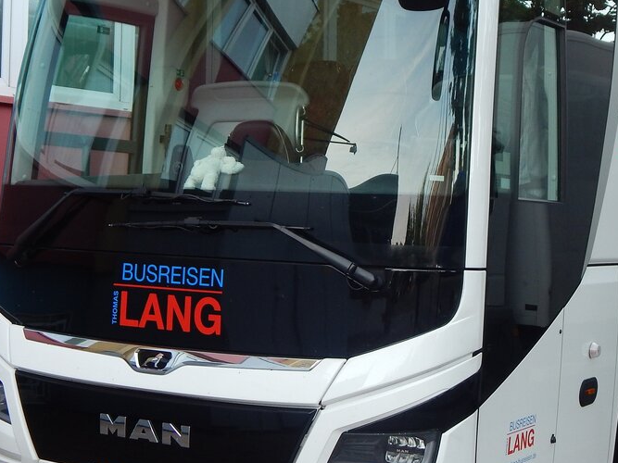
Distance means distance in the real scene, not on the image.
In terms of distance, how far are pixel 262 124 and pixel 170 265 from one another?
2.22 feet

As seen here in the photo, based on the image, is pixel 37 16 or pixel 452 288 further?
pixel 37 16

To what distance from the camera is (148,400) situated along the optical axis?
15.2 feet

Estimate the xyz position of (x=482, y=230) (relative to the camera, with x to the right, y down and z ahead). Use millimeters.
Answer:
(668, -5, 4416)

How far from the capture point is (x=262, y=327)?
14.6 ft

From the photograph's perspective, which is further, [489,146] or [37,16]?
[37,16]

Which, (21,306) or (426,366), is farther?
(21,306)

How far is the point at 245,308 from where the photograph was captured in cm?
449

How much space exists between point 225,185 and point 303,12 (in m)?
0.76

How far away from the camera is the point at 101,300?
4835mm

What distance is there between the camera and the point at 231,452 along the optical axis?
14.7ft

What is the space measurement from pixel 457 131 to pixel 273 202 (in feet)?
2.48

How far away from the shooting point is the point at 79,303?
16.1 feet

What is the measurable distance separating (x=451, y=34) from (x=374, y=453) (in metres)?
1.61

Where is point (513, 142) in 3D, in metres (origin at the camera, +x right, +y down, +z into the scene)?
(0.83, -0.36, 4.64)

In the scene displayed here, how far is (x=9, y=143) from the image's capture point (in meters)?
5.36

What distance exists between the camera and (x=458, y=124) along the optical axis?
437 centimetres

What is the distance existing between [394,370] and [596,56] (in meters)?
2.15

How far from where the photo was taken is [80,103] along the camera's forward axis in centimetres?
509

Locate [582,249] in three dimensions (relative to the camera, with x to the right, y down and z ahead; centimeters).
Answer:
(127, 9, 529)

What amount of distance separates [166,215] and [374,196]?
34.4 inches
